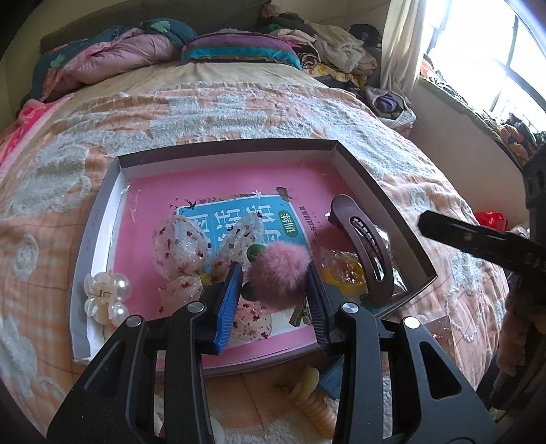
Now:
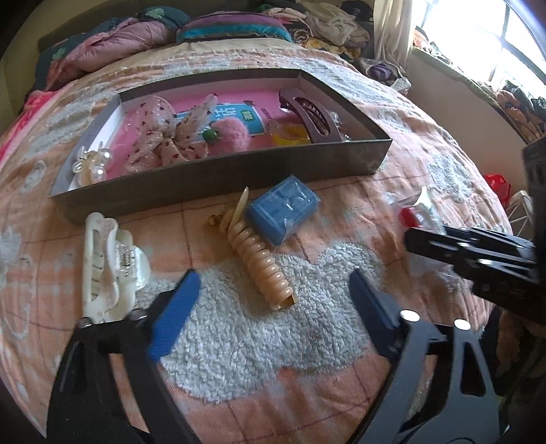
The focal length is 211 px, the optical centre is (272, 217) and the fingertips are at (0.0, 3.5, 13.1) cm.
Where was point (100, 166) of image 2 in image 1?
[118, 301]
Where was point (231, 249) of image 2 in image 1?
[298, 407]
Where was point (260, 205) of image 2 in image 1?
[333, 385]
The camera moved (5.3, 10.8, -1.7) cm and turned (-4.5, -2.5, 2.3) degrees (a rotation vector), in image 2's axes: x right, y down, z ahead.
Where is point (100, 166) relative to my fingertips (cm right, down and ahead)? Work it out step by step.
Match in image 1: (118, 301)
Lens distortion: too large to triangulate
Depth: about 14.4 cm
Right of the camera: about -16.1 cm
Down from the camera: about -4.8 cm
From the fingertips = (right, down, depth) - fingertips = (-16.1, -4.8, 14.4) - (0.0, 3.5, 13.1) = (-16.1, -8.3, 1.3) cm
Between the fingers? no
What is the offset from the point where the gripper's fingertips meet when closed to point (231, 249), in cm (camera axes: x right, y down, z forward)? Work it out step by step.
Match in image 1: (298, 407)
Lens distortion: too large to triangulate
Depth: about 13.5 cm
Right of the camera = (x - centre x) * depth / focal length = (231 - 272) * 13.5 / 211 = -2.6 cm
Down from the camera = (y - centre y) * depth / focal length = (249 - 217) * 13.5 / 211 = 2.0 cm
From the fingertips = (right, down, depth) - fingertips = (-2.6, 2.0, 13.5) - (0.0, 3.5, 13.1) = (-2.6, -1.5, 0.4) cm
Between the fingers? maybe
